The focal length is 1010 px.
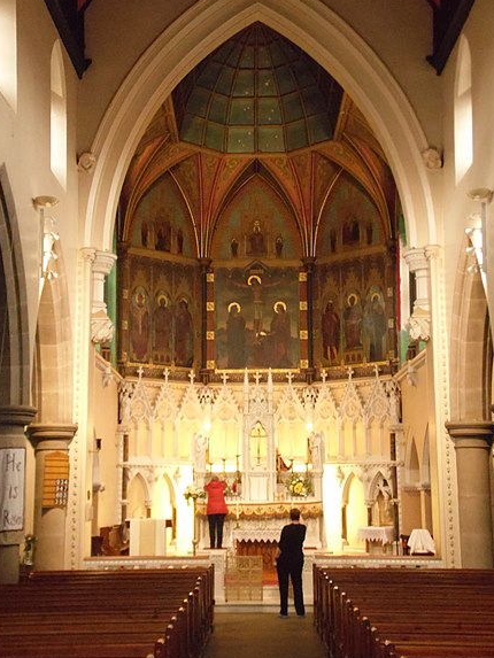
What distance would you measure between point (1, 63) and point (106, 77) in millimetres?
4911

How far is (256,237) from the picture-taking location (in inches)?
1006

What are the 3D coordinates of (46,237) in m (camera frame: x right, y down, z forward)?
(-2.60, -1.19, 13.16)

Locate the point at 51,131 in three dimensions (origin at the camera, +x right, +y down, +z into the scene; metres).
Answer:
(-2.83, -2.86, 14.65)

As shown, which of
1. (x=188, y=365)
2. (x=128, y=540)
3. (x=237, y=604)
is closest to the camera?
(x=237, y=604)

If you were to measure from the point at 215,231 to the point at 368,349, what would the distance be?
4940 mm

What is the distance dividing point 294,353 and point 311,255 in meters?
2.46

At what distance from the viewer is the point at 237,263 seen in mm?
25403

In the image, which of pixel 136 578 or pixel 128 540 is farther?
pixel 128 540

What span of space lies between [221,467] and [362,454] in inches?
127

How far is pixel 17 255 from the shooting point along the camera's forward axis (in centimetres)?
1176

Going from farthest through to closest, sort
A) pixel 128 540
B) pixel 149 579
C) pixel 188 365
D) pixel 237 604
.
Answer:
pixel 188 365, pixel 128 540, pixel 237 604, pixel 149 579

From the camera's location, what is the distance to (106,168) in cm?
1630

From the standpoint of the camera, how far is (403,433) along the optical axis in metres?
22.2

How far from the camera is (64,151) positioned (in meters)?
15.1

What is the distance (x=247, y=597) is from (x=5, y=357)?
5.53 meters

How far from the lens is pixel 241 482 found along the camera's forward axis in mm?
22037

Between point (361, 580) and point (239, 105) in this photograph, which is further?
point (239, 105)

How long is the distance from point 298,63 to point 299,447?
876cm

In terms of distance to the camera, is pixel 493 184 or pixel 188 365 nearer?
pixel 493 184

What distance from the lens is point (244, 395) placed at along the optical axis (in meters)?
23.6

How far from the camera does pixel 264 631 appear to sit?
40.6 ft

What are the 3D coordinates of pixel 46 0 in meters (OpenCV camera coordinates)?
(-2.65, -4.34, 13.38)
